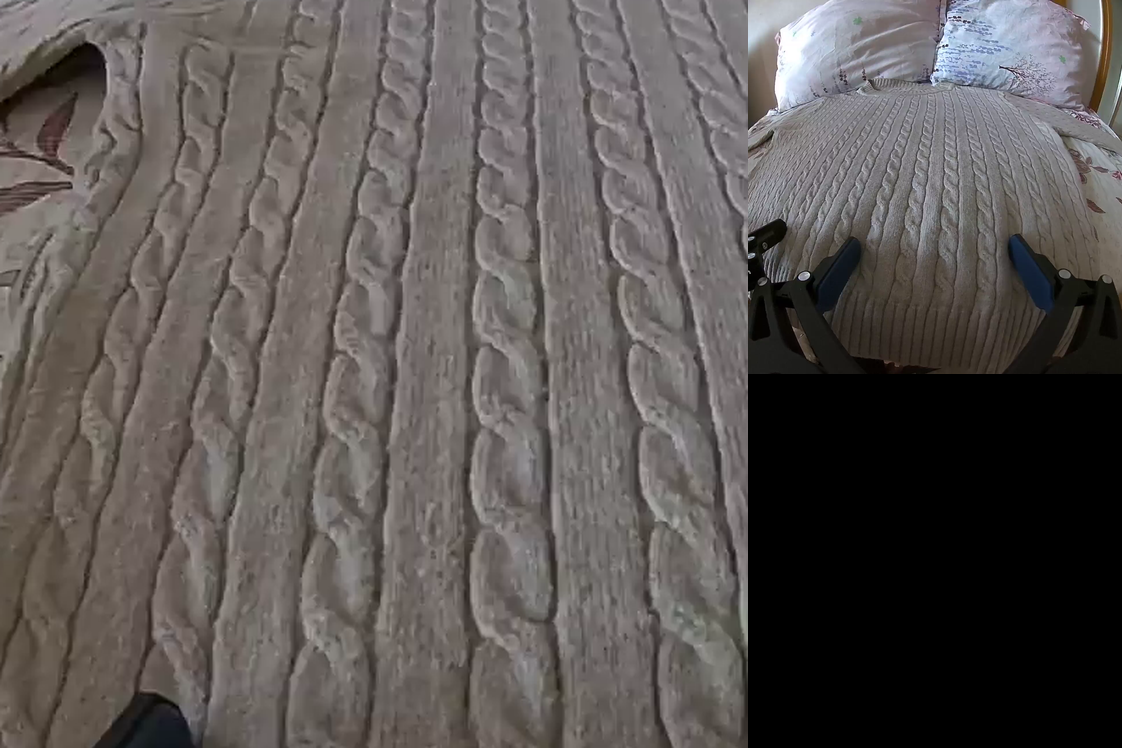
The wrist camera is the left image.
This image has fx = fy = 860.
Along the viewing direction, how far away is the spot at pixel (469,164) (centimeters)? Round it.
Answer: 19 cm
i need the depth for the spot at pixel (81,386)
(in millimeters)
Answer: 164 mm
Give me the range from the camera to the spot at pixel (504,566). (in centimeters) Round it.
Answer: 12 cm
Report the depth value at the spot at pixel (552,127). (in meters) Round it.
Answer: 0.20 m
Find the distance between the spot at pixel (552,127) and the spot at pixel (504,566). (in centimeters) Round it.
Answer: 12 cm
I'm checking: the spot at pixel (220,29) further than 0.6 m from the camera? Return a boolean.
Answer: false
